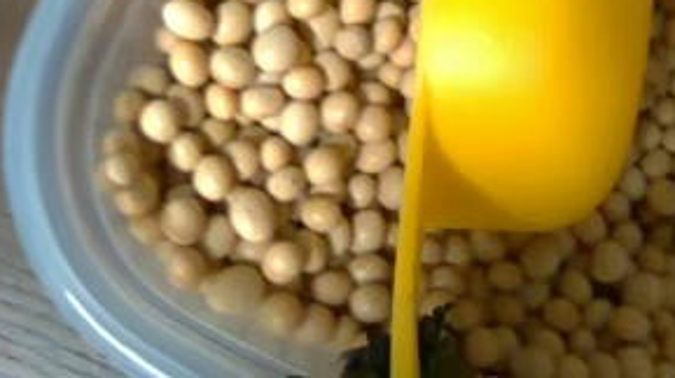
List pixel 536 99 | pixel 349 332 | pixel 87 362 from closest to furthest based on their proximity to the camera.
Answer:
pixel 536 99 → pixel 349 332 → pixel 87 362

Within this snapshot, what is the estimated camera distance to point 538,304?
0.428 ft

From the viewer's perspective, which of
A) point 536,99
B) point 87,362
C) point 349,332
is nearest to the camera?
point 536,99

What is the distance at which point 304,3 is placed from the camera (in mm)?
125

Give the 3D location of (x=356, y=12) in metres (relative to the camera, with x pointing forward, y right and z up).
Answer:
(0.127, 0.003, 0.030)

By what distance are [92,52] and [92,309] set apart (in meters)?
0.036

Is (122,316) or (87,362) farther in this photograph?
(87,362)

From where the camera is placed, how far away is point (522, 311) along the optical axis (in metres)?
0.129

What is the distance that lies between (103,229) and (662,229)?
9.4 centimetres

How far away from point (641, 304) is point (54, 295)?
0.308ft

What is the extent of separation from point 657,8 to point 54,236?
10.8 cm

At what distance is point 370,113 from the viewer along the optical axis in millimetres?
127

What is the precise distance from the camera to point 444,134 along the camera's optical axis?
0.103 m

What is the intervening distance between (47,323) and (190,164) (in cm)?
7.7

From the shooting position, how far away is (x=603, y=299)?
5.18 inches

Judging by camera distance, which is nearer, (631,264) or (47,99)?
(47,99)

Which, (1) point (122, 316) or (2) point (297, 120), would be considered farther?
(2) point (297, 120)

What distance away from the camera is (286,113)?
0.124m

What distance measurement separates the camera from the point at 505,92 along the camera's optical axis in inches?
3.91

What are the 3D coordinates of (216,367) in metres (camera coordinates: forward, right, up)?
(0.106, -0.016, -0.024)

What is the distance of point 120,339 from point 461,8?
62 mm

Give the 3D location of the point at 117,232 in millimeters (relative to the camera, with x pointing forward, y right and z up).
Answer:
(110, -31, -6)

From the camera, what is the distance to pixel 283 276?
0.398 feet
